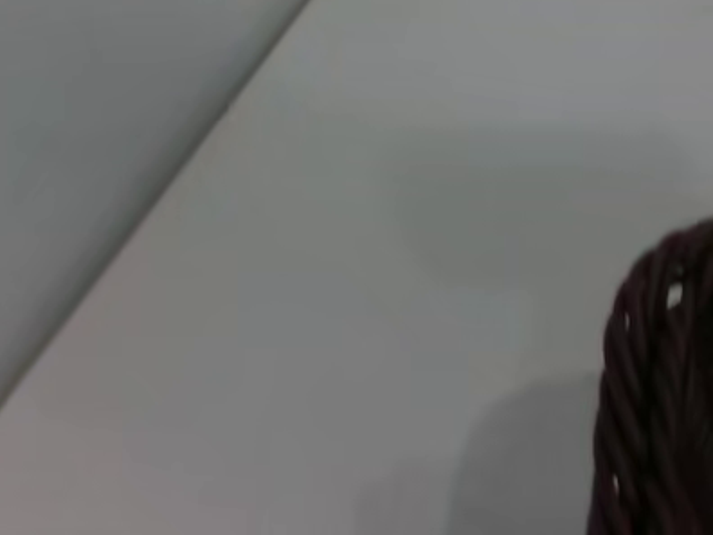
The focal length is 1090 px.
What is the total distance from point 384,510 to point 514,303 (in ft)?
0.263

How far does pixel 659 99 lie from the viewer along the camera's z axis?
0.399 metres

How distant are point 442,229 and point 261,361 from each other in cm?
7.7

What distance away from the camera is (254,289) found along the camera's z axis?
0.375 metres

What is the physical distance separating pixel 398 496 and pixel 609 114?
0.535 feet

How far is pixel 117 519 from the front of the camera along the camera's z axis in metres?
0.333

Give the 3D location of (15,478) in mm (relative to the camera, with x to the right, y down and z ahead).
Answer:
(-106, 65, 346)

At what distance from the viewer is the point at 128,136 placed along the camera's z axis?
382 millimetres

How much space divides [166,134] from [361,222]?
81mm

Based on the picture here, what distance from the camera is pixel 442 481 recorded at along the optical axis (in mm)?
326

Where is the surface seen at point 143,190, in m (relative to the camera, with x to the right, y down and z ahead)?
(-0.079, -0.029, 0.402)

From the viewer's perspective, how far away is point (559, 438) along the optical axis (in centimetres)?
32.8

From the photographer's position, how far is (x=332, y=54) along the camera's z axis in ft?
1.426

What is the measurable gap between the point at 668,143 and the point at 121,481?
217 mm

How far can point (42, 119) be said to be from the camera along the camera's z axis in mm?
338

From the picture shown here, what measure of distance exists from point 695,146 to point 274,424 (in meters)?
0.175

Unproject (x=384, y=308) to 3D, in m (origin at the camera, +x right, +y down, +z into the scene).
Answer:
(0.009, 0.014, 0.363)

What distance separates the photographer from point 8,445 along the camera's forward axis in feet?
1.159
